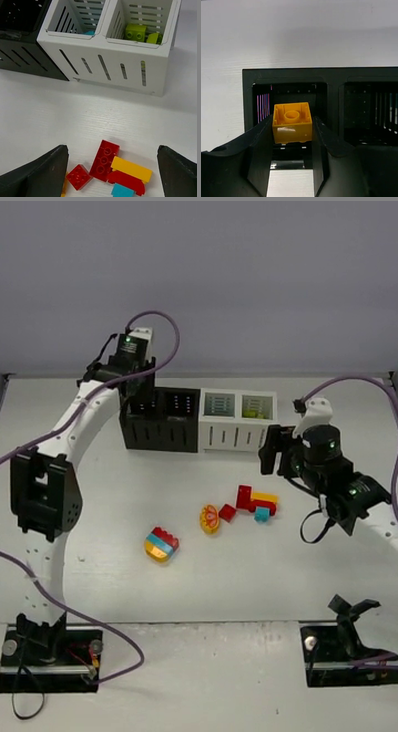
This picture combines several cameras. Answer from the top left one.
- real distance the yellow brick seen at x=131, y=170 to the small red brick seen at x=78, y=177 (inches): 4
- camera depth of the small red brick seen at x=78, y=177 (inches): 13
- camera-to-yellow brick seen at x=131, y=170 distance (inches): 12
